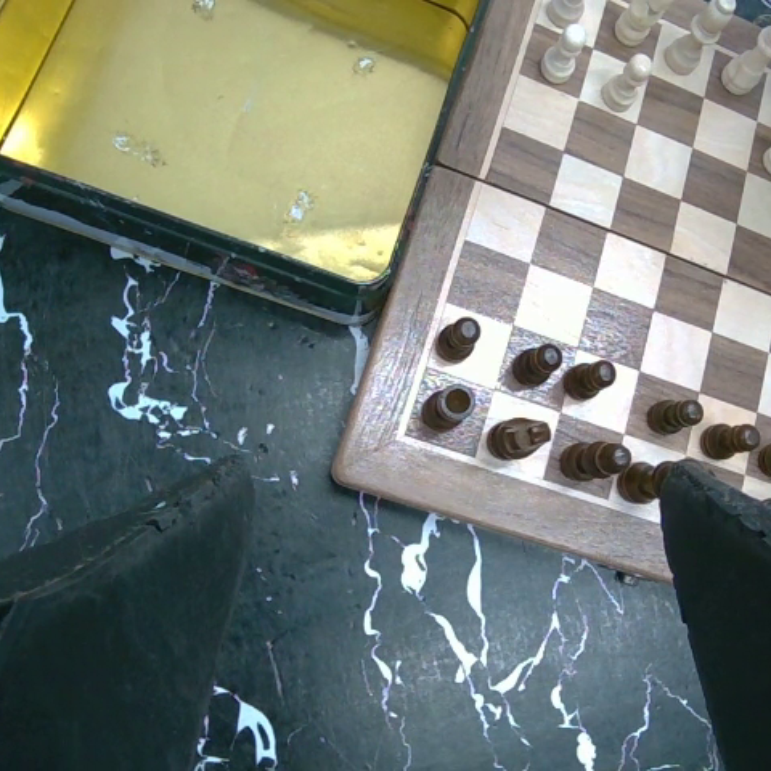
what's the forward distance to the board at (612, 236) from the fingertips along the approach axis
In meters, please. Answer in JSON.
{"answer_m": 0.176}
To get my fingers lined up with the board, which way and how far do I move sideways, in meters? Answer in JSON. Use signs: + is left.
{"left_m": -0.069}
